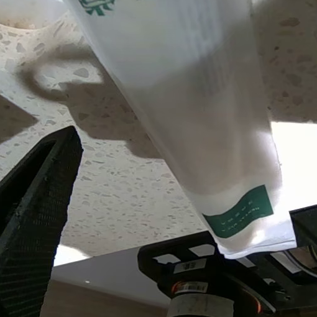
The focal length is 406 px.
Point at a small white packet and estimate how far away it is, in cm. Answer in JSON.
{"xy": [196, 92], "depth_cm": 9.8}
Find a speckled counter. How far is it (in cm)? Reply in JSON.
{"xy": [95, 198], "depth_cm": 18.8}
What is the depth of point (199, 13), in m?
0.080
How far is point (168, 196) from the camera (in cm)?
18.3
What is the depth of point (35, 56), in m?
0.114
